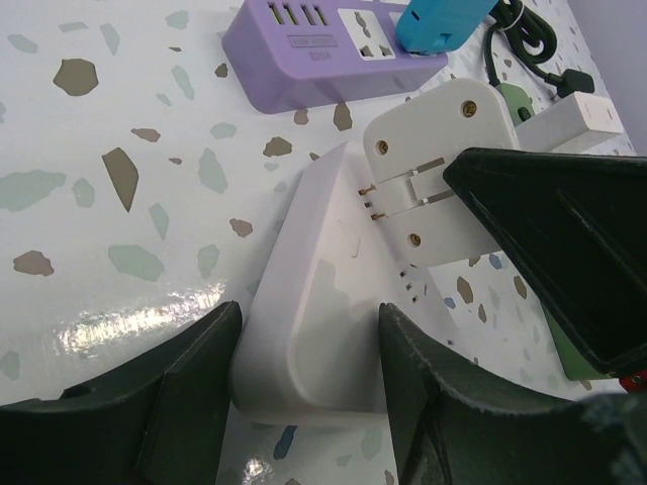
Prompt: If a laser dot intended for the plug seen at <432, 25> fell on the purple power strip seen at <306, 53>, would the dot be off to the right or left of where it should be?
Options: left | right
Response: left

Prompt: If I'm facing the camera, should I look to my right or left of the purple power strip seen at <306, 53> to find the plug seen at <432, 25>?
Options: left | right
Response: left

